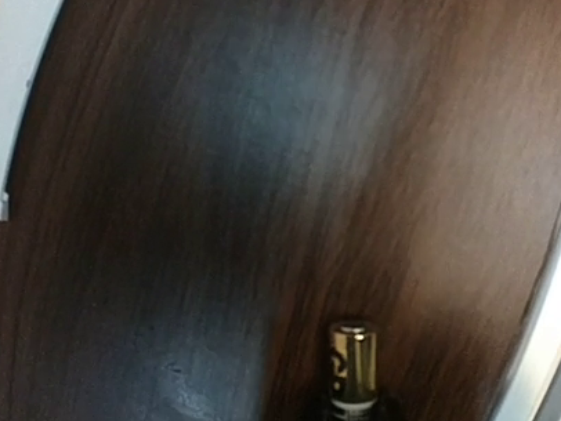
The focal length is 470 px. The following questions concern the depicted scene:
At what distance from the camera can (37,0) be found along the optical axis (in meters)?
0.104

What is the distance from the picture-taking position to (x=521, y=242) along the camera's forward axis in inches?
3.52

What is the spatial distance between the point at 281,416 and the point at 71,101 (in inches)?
3.54

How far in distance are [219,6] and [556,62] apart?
77mm

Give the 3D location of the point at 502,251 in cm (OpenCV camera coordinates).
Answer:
(4.7, 0.9, 9.0)

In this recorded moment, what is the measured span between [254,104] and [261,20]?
0.062 ft

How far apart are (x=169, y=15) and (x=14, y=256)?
0.074m

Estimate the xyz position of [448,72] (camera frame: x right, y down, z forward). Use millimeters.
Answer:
(35, -29, 90)

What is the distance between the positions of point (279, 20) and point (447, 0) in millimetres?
37

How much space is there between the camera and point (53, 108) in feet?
0.352

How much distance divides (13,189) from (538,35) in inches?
5.28

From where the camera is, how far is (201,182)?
101 millimetres

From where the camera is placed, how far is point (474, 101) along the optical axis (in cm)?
8.9

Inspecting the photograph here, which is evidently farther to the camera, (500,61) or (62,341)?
(62,341)

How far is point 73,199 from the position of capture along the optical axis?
10.7 centimetres

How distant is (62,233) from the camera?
0.356 feet

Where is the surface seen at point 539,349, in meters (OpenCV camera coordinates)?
(0.057, 0.033, 0.090)

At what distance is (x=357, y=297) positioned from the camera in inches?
3.80

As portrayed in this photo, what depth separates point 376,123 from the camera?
3.68 inches
